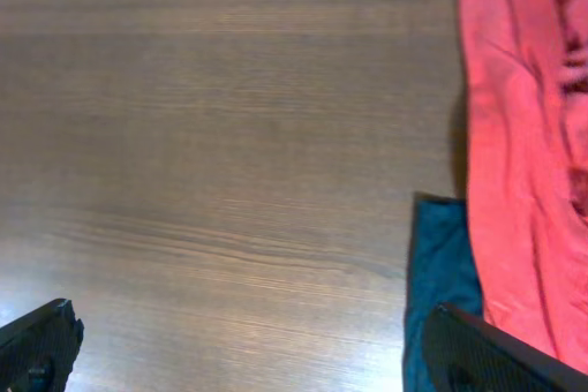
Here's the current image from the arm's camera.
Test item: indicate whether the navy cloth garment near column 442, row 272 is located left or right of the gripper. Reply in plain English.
The navy cloth garment near column 442, row 272 is positioned to the gripper's right.

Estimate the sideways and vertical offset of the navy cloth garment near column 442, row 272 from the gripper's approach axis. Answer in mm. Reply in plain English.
The in-plane displacement from the gripper axis to the navy cloth garment near column 442, row 272 amounts to 198mm to the right and 173mm down.

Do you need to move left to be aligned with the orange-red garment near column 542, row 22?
Nope.

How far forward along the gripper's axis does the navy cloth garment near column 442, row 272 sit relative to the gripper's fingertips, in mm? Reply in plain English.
Along the tool axis, the navy cloth garment near column 442, row 272 sits beyond the tool tip by 243mm.

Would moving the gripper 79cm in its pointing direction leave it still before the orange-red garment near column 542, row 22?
Nope.

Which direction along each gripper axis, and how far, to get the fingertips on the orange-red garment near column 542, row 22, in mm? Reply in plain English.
The hand-frame displacement from the fingertips to the orange-red garment near column 542, row 22 is 279mm to the right, 64mm up and 319mm forward.

